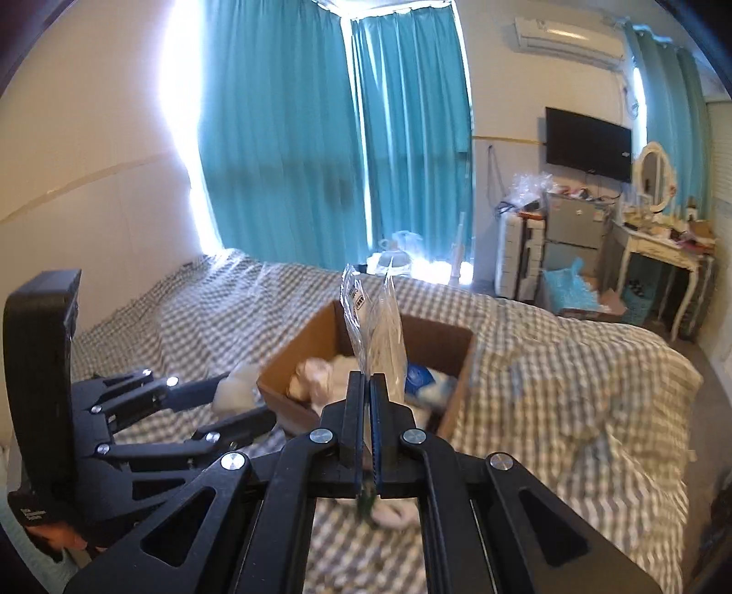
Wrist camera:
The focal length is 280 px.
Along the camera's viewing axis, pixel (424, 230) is 230 cm out.
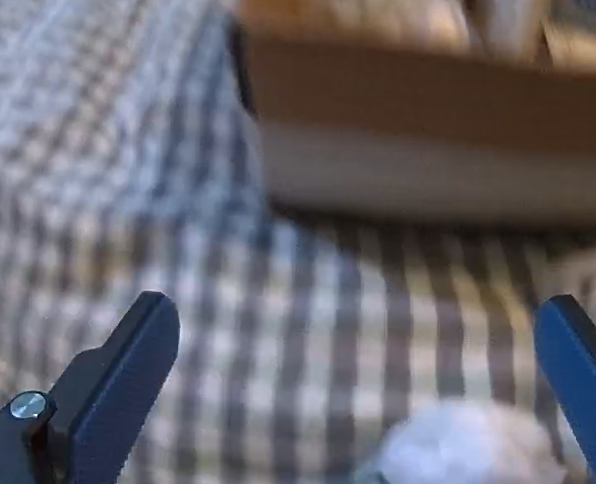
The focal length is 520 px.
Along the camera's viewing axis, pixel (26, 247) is 23 cm out.
